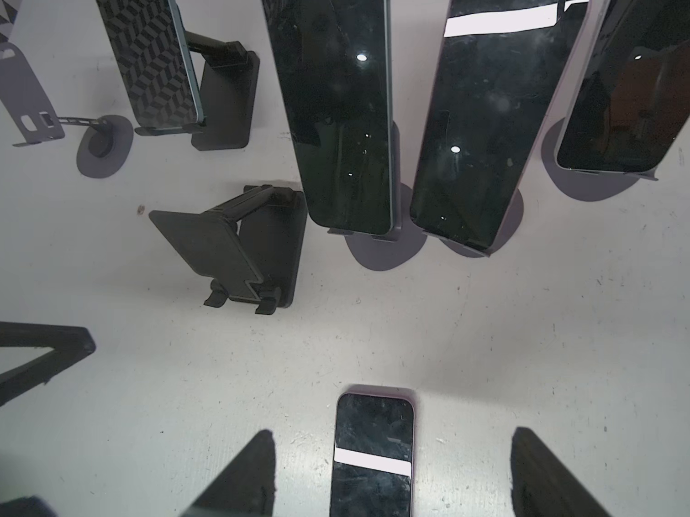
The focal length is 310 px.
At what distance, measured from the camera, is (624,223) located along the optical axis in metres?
0.23

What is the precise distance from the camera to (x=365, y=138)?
197mm

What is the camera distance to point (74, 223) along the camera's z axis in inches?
17.09

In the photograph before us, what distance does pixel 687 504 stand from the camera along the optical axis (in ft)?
0.58

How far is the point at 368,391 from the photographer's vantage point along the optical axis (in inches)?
10.66

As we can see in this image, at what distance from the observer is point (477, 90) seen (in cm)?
17.7

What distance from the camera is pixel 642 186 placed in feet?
0.77

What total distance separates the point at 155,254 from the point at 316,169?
259 mm

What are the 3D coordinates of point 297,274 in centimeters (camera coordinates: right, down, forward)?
(-4.5, 1.7, 32.0)

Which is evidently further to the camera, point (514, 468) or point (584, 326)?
point (584, 326)

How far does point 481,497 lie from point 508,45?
295 mm

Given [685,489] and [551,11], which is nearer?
[551,11]

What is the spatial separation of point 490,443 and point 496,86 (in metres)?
0.24

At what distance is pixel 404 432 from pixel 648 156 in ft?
0.87

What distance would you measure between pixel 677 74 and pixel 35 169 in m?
0.68

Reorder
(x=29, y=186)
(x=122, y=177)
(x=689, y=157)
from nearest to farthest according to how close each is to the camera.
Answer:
(x=689, y=157)
(x=122, y=177)
(x=29, y=186)

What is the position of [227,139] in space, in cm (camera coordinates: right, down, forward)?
(-13.0, -12.7, 38.1)

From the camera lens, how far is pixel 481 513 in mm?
219

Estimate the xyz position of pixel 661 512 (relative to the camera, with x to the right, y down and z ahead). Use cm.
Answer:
(22.9, 17.3, 18.2)

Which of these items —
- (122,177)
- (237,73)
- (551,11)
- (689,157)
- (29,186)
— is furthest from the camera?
(29,186)

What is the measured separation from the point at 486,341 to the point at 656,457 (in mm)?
142

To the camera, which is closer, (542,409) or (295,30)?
(295,30)

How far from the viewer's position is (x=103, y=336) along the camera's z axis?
0.38 meters
